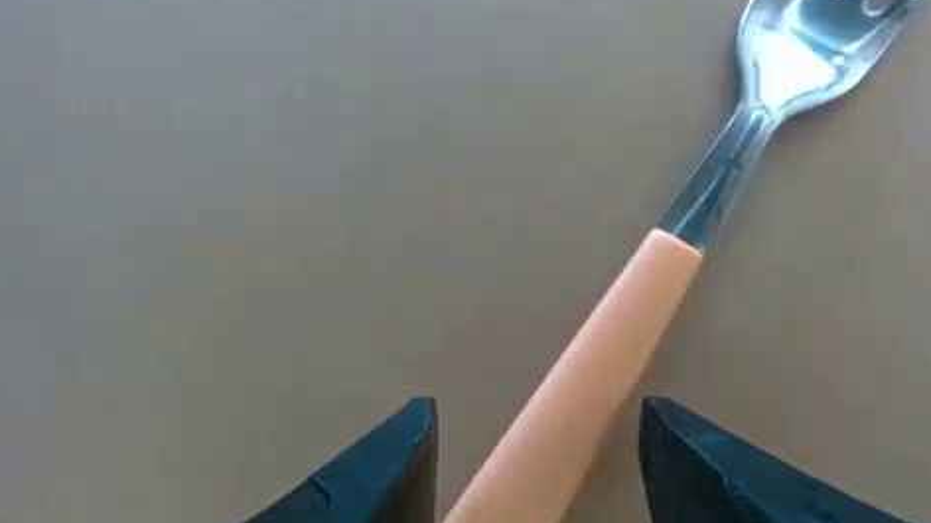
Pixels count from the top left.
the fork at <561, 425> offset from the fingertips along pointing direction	0.4 in.
